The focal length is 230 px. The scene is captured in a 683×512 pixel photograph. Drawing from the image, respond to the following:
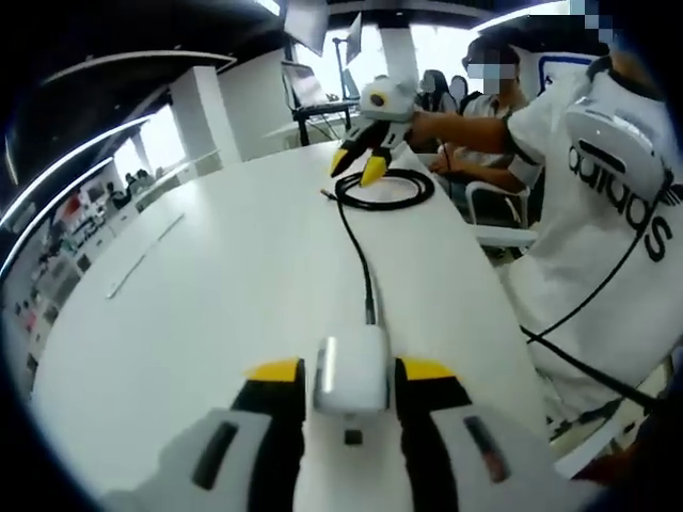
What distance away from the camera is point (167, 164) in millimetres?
3965

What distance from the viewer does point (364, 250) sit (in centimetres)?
22.9

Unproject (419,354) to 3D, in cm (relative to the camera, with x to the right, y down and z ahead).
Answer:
(4.8, 6.5, 13.2)

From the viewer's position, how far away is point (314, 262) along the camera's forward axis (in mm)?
227

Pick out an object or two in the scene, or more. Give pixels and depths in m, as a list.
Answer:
- white charger adapter (351, 368): 0.098 m
- white table (213, 309): 0.197 m

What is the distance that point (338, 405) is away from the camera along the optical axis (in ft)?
0.27

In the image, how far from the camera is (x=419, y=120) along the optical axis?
33.0cm

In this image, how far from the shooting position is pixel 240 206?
0.40 metres

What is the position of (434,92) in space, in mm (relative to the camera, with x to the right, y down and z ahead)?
(768, -1410, 1458)

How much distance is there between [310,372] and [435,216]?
8.62 inches

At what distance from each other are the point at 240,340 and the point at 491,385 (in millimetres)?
190

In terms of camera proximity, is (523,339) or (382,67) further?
(382,67)

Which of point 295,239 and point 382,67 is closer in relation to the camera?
point 295,239

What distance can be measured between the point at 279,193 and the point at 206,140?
4418 millimetres

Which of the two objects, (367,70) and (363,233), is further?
(367,70)

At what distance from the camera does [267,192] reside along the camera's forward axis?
1.414ft

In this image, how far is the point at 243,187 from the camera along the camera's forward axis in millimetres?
509

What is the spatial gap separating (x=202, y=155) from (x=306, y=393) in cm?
493.0
